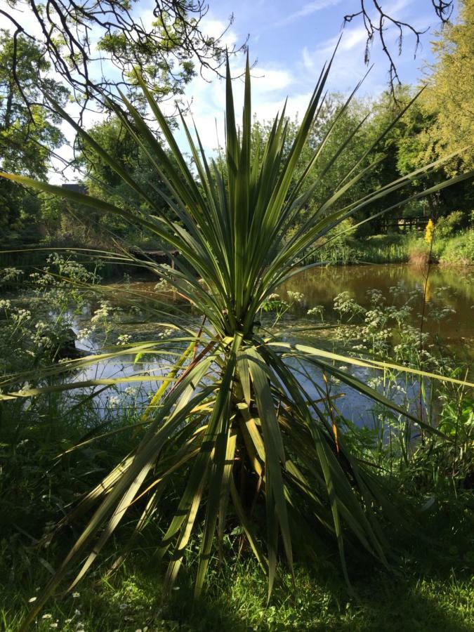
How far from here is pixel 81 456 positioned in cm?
226

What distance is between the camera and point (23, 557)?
5.32 feet

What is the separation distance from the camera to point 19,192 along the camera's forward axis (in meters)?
6.52

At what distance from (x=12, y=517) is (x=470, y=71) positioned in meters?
21.5

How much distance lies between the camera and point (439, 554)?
1.86 m

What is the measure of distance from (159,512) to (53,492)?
19.2 inches

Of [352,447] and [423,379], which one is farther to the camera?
[423,379]

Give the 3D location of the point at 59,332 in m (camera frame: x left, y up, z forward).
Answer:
(1.23, -0.11, 3.15)

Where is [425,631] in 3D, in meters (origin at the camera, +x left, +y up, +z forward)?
(-0.62, -1.03, 1.49)

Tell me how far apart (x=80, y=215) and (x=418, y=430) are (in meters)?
14.6

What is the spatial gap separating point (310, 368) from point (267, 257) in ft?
13.9

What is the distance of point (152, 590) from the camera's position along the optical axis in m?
1.57

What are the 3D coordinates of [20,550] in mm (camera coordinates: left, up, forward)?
(788, -853, 1648)

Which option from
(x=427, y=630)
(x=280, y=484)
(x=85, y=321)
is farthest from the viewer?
(x=85, y=321)

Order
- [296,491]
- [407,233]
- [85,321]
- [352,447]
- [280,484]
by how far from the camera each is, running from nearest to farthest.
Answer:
1. [280,484]
2. [296,491]
3. [352,447]
4. [85,321]
5. [407,233]

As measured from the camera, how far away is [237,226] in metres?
1.63

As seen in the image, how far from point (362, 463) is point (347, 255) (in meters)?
18.5

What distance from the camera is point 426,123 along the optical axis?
81.4 feet

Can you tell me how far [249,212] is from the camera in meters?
1.73

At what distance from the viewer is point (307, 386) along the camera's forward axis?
5309 mm

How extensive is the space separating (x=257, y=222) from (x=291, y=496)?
3.43 feet

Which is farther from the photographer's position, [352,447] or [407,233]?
[407,233]

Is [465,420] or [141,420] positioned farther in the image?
[465,420]
